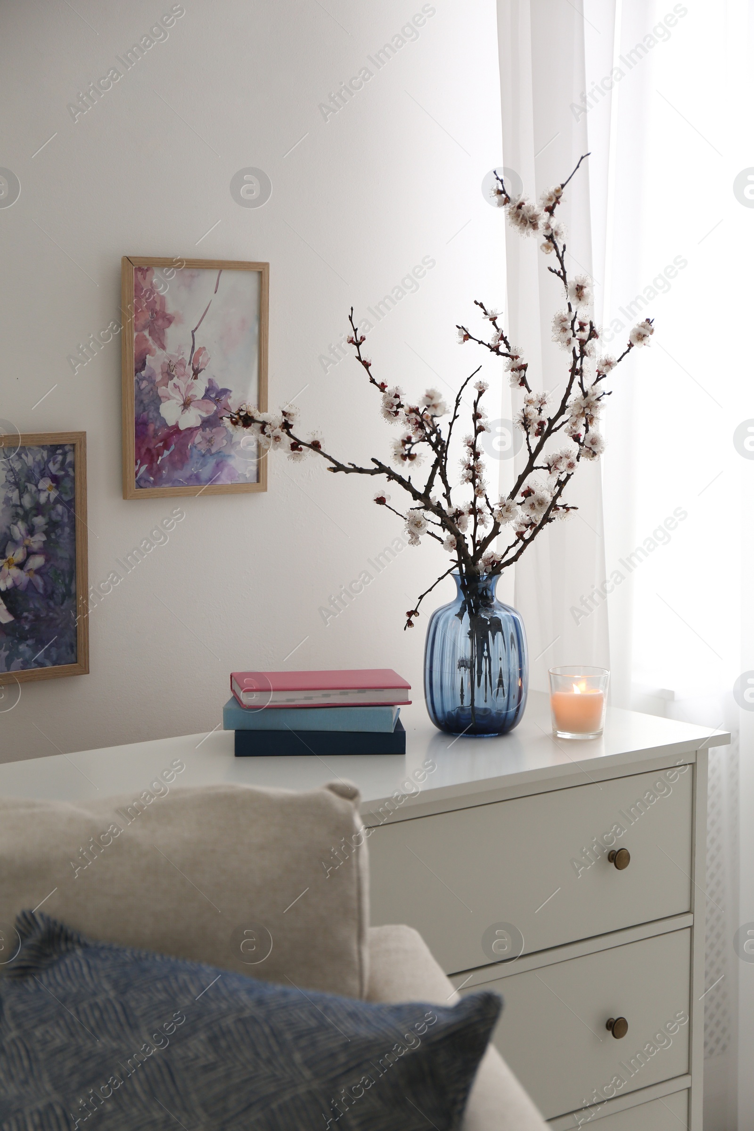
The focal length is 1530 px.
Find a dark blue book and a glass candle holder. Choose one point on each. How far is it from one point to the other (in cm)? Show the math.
Dark blue book: pixel (319, 742), depth ≈ 174.9 cm
Glass candle holder: pixel (577, 701), depth ≈ 180.1 cm
Gap in the image plane ≈ 30.6 cm
Depth gap = 180.1 - 174.9 = 5.2 cm
Total distance = √(gap in the image plane² + depth gap²) = √(30.6² + 5.2²) = 31.0 cm
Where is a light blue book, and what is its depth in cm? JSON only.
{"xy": [309, 718], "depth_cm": 174.6}
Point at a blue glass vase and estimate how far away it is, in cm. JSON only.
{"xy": [476, 662], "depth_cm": 180.2}
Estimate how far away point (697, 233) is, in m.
2.057
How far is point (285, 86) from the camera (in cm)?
196.2
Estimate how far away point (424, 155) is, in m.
2.091
